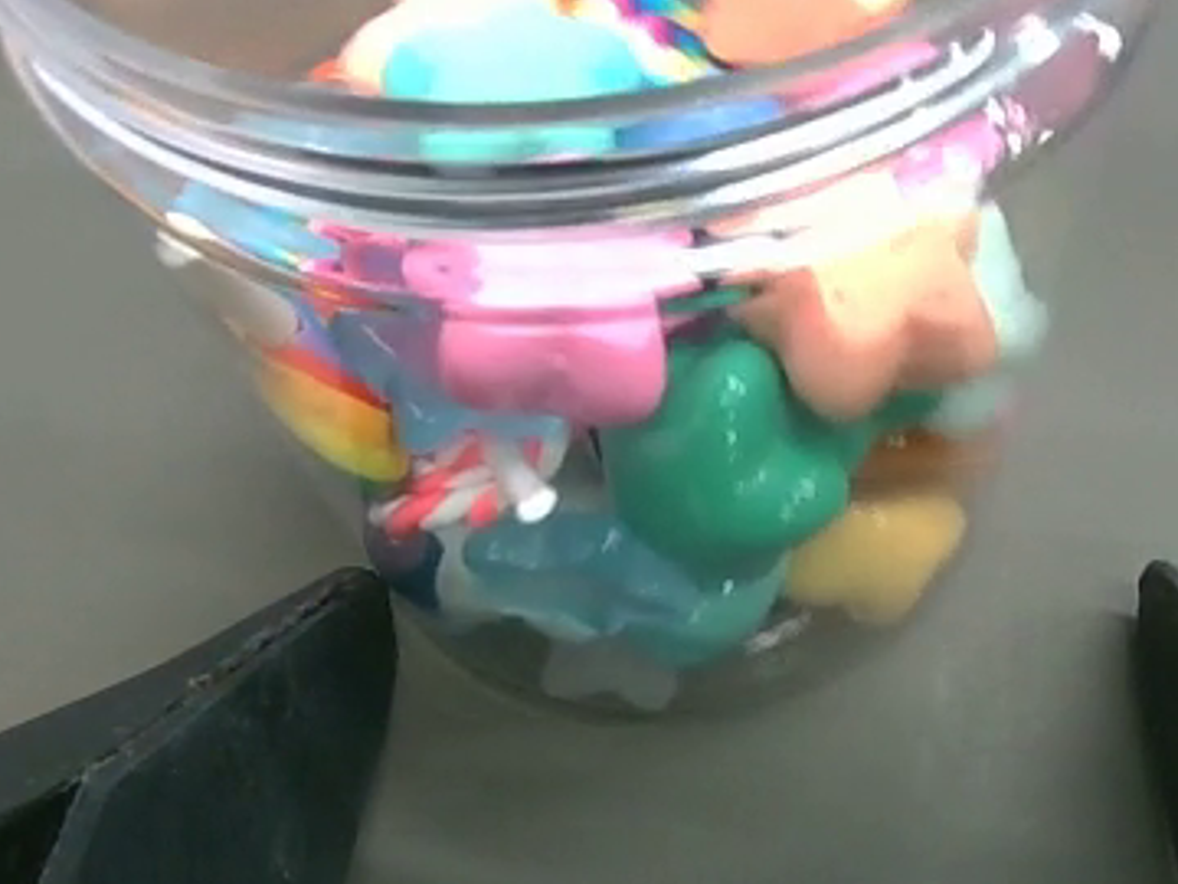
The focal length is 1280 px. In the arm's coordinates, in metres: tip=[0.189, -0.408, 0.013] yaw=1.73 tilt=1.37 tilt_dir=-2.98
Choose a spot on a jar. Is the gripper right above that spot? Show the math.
Jar: pixel (577, 40)
Spot straight below the gripper: (757, 602)
Error right in the picture ≈ -0.013 m
Error up in the picture ≈ 0.025 m
Picture right, in the arm's axes = (cos(yaw), sin(yaw)) = (cos(1.73), sin(1.73)) = (-0.159, 0.987)
Picture up, in the arm's axes = (-sin(yaw), cos(yaw)) = (-0.987, -0.159)
Move = error right × picture right + error up × picture up = -0.013 × (-0.159, 0.987) + 0.025 × (-0.987, -0.159) = (-0.023, -0.017) m
New position = tip + move = (0.189, -0.408) + (-0.023, -0.017) = (0.166, -0.425) m
Length of the move = √((-0.023)² + (-0.017)²) = 0.029 m
Lined up (within 0.02 m)? 0.029 ≥ 0.02, so no
